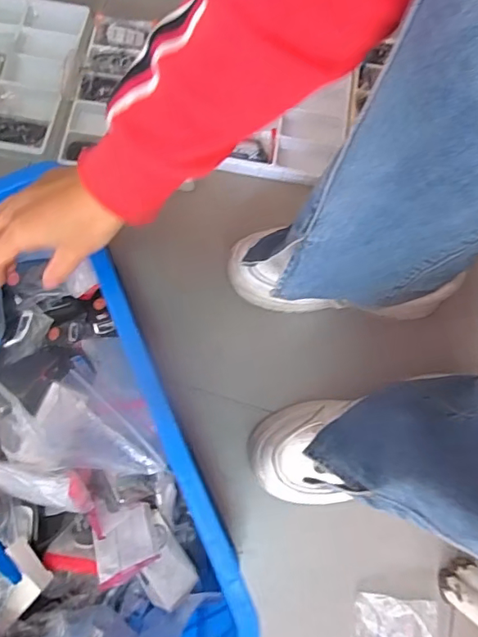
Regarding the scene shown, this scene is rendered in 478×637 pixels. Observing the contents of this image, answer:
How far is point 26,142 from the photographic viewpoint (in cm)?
57.3

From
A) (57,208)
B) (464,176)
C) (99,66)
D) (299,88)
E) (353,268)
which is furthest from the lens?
(99,66)

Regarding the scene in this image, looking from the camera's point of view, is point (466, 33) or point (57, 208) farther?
point (57, 208)

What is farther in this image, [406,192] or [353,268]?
[353,268]

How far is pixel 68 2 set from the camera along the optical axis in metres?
0.61

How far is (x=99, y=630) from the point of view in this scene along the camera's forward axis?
0.45 meters

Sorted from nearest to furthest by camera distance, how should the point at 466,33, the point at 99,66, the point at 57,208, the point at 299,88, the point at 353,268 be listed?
the point at 466,33 < the point at 299,88 < the point at 57,208 < the point at 353,268 < the point at 99,66

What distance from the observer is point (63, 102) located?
57.2 centimetres

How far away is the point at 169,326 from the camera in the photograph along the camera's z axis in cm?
59.6

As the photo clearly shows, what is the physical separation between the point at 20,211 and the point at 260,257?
20.6 cm

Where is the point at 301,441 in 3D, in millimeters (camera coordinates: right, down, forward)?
(57, 109, 490)

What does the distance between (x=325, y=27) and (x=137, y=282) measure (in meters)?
0.40

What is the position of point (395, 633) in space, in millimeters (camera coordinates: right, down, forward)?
(147, 292, 530)

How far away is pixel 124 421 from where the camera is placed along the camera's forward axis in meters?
0.46

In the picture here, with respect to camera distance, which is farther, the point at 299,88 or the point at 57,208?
the point at 57,208

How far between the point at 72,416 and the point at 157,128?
269mm

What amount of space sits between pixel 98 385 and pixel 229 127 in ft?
0.90

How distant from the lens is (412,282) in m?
0.43

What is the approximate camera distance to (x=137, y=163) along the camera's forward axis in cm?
29.3

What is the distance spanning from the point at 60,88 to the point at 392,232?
46.3 centimetres

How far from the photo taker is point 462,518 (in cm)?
27.2

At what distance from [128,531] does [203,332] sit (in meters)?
0.24

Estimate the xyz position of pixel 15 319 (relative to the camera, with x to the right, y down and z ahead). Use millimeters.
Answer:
(-224, -4, 484)
